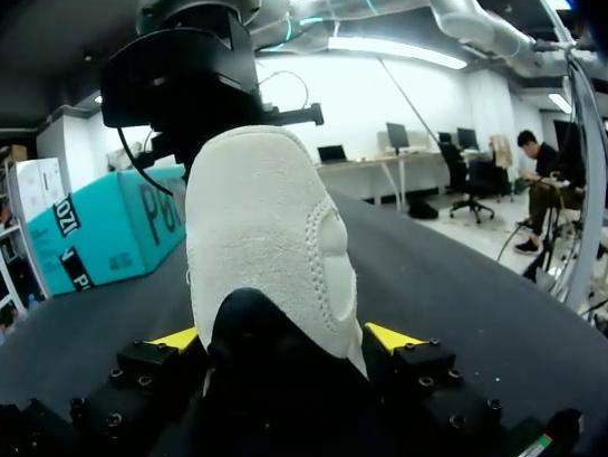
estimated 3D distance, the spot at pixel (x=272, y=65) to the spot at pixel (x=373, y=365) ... 355.0 cm
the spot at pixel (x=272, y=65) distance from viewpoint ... 271.0 cm
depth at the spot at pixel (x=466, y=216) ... 247.0 cm
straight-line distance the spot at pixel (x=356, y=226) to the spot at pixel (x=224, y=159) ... 29.0 cm
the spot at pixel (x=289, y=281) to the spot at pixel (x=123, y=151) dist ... 381.0 cm
